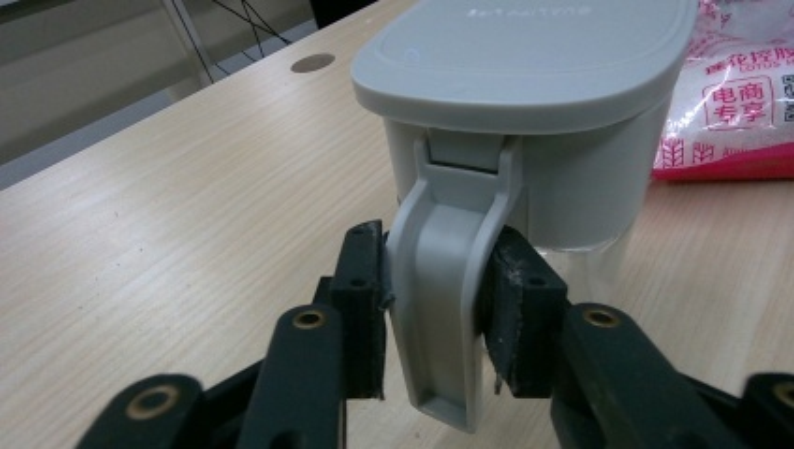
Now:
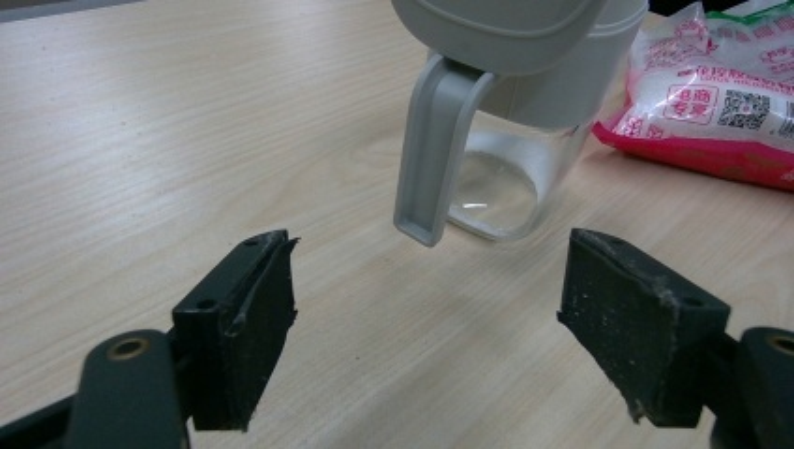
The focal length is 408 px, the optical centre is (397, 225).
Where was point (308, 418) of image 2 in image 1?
out of view
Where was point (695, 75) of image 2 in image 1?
[729, 68]
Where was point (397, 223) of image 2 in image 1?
[417, 405]
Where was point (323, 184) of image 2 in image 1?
hidden
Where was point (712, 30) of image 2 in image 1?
[718, 1]
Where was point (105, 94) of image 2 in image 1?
[63, 273]
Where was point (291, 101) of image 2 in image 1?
[265, 223]
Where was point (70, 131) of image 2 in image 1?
[23, 337]
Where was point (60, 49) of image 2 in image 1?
[18, 228]
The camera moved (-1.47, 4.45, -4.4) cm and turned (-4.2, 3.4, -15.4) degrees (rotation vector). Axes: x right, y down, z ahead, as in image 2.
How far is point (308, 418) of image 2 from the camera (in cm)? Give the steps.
In image 1: out of view, so can't triangulate
Estimated depth ≈ 13.8 cm
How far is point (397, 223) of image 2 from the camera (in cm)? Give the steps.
In image 1: (417, 405)
Lens distortion: small
Without the rotation = (417, 405) rotated by (4.2, -3.4, 15.4) degrees = (350, 367)
Disparity in y = 367 - 223 = 144 px
Pixels from centre = 367 - 225 = 142 px
Depth = (focal length * move down - pixels from centre * move ahead) / disparity = (408 * 4.45 - 142 * (-4.4)) / 144 = (1815.6 - (-624.8)) / 144 = 2440.4 / 144 = 16.9 cm
